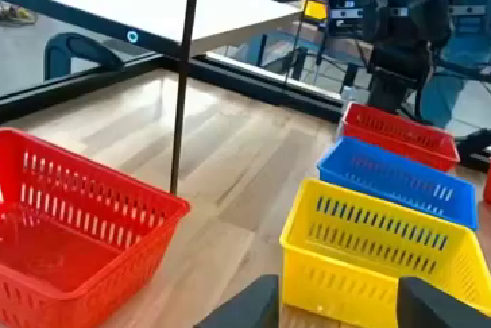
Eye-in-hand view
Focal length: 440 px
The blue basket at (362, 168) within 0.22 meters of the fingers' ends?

no

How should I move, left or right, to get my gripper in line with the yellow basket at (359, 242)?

right

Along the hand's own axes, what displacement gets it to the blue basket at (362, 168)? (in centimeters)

right by 5.1 centimeters, down by 5.7 centimeters and forward by 39.2 centimeters

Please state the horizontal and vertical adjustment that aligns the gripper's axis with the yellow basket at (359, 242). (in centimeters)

right by 3.6 centimeters and down by 9.6 centimeters

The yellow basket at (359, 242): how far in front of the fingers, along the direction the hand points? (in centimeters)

26.6 centimeters

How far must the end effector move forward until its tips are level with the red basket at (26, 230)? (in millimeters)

189 millimeters

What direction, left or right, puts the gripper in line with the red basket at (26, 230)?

left

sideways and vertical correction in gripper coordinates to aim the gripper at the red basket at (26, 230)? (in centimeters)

left by 20.9 centimeters and down by 5.5 centimeters

